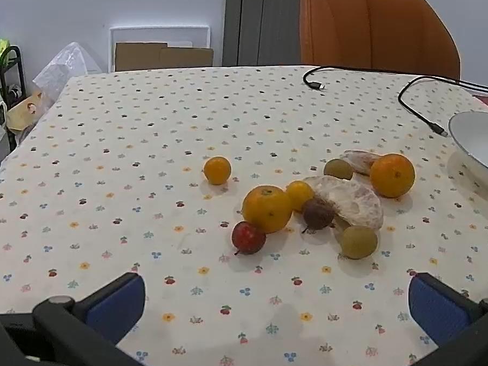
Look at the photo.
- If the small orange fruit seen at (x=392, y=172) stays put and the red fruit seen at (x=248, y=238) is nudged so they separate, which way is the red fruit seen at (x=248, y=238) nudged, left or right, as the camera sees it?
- Left
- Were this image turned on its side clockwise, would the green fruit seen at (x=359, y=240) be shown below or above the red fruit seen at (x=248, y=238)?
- Below
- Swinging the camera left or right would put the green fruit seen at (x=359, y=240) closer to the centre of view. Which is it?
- Right
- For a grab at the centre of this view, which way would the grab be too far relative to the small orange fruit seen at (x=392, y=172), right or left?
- Left
